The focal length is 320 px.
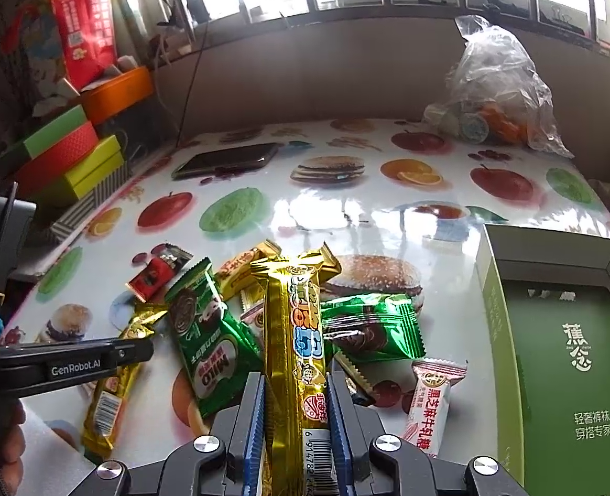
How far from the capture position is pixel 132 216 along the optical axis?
0.423 meters

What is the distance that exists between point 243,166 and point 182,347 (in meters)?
0.315

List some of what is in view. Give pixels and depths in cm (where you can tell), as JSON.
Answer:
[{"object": "loose wrapped snacks", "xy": [215, 340], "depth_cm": 20.2}, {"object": "open green cardboard box", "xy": [576, 361]}, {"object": "long gold foil snack bar", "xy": [300, 397], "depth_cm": 10.1}, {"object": "fruit-printed table", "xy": [346, 214], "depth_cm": 32.0}]

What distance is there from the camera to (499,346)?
0.530 feet

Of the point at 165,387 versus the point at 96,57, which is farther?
the point at 96,57

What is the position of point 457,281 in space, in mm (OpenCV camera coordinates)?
(118, 22, 229)

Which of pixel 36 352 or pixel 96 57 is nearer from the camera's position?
pixel 36 352

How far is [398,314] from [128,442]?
0.204 m

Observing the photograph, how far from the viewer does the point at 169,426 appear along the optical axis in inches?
6.85

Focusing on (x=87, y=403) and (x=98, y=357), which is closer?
(x=98, y=357)

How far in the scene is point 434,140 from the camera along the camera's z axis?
0.448m

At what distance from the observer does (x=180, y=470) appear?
5.8cm

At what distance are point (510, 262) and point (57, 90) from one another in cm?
82.9

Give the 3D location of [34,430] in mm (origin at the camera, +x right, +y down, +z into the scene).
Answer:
(-237, 147, 171)

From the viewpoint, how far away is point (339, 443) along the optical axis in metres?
0.075

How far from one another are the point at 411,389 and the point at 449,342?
4.4 centimetres

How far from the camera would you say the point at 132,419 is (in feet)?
0.591

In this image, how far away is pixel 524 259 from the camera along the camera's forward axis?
0.736 ft
